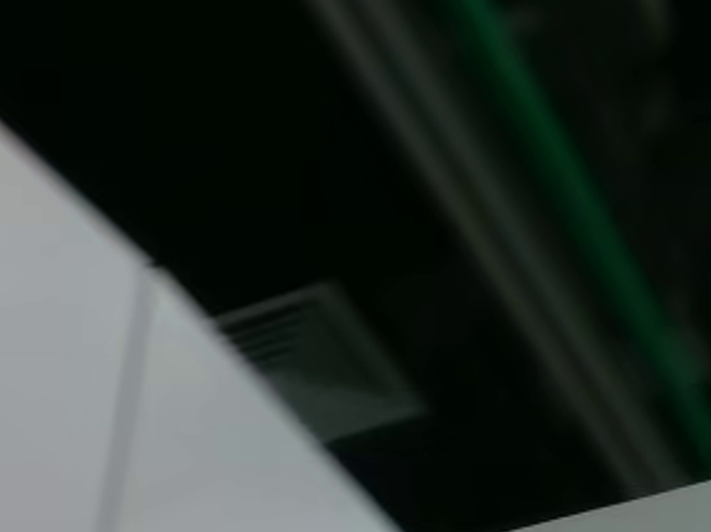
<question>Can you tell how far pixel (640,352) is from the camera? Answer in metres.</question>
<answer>approx. 3.05 m</answer>
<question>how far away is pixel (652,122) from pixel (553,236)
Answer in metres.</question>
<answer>approx. 0.35 m</answer>
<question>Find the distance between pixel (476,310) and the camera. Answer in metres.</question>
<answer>approx. 3.01 m</answer>
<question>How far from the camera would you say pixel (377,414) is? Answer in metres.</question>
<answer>approx. 3.31 m</answer>
